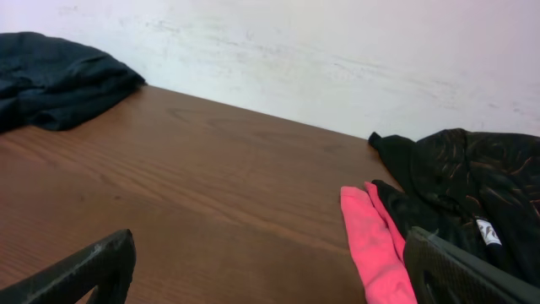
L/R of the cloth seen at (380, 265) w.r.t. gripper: right
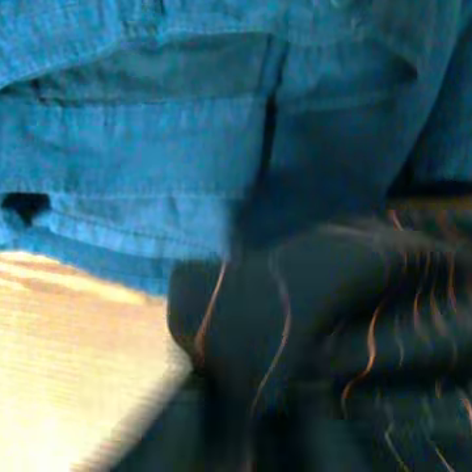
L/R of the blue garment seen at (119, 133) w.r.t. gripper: left
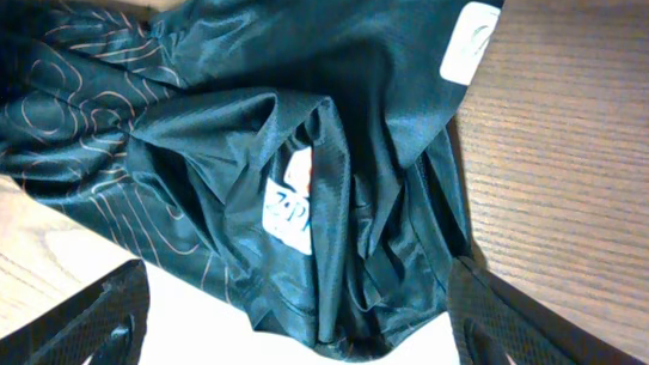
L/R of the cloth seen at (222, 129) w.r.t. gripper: left
